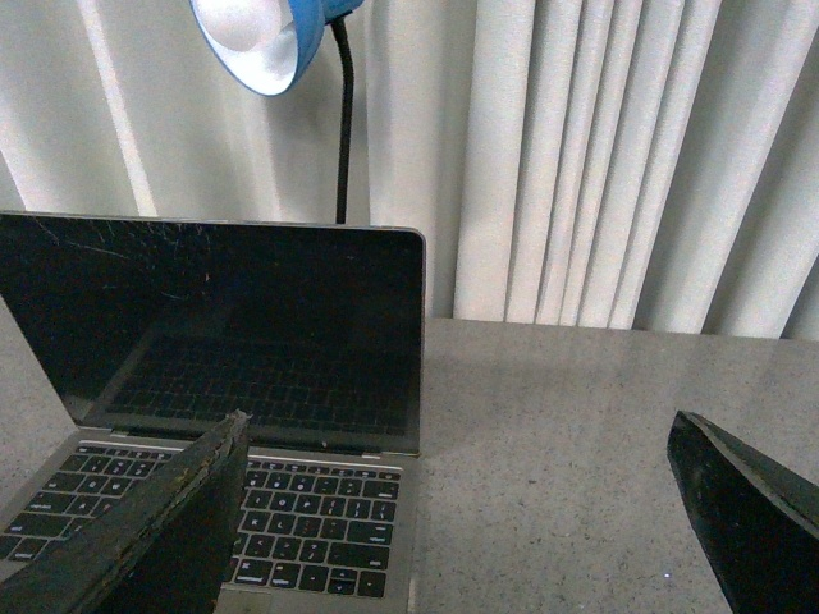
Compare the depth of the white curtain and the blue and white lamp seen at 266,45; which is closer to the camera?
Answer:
The nearer one is the blue and white lamp.
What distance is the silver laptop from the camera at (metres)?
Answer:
Maybe 0.354 m.
